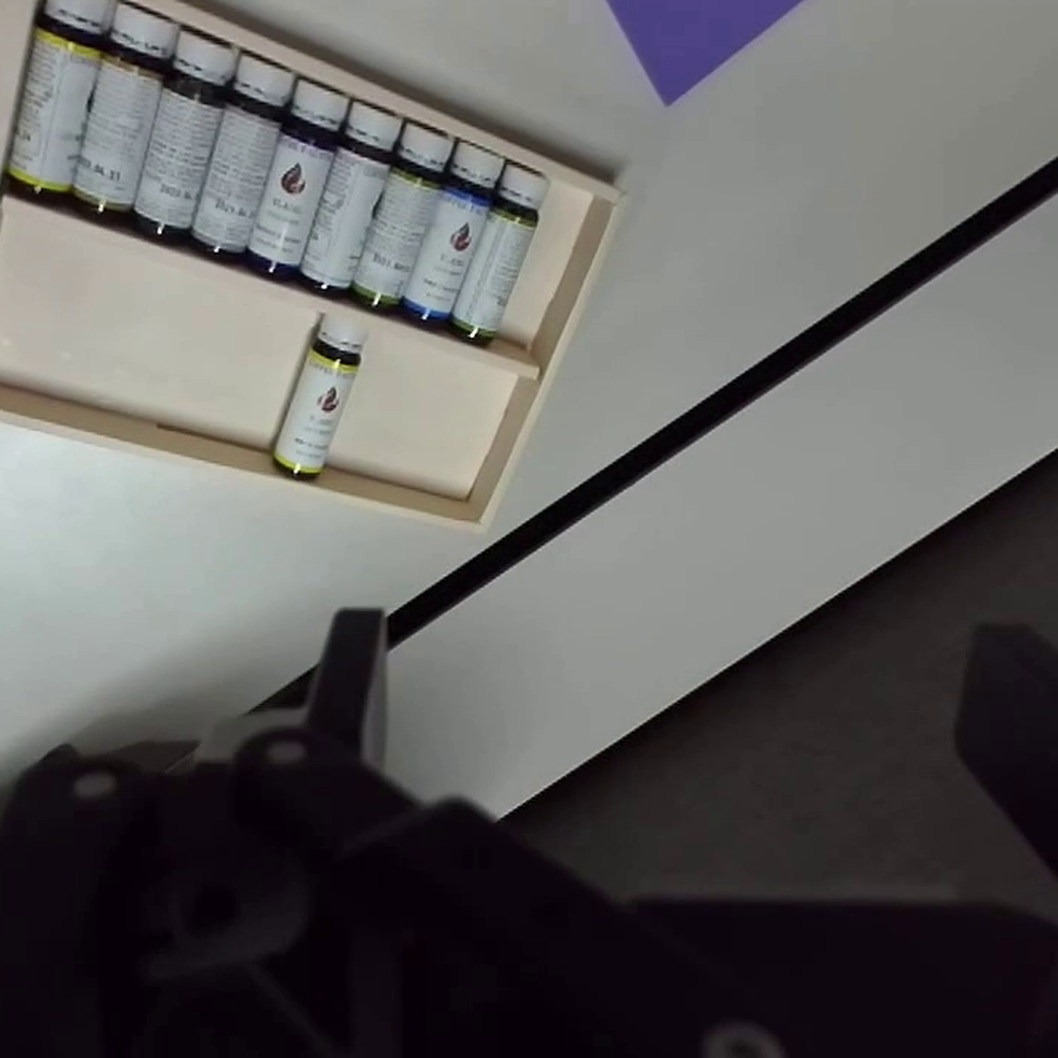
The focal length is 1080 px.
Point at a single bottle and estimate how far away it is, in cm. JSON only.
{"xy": [316, 406], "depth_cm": 49.8}
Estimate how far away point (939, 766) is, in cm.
58.7
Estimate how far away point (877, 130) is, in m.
0.527
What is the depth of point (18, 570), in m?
0.519
